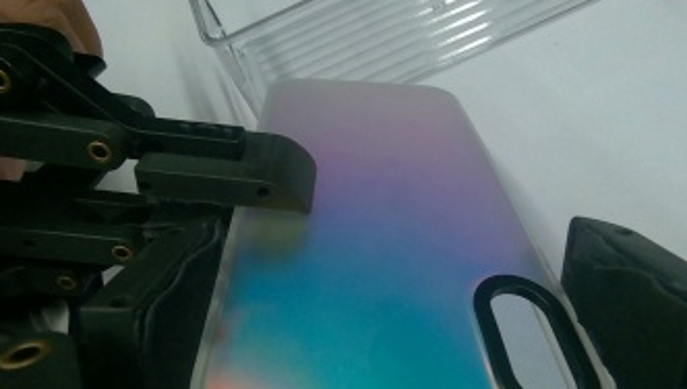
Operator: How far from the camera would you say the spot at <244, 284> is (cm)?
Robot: 8.6 cm
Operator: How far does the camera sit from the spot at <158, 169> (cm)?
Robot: 10.2 cm
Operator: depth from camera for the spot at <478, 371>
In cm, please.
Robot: 7.6 cm
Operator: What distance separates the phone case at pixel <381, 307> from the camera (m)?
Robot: 0.084 m
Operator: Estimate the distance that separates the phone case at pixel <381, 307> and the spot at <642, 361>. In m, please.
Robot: 0.044 m
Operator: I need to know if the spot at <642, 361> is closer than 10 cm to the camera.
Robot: yes
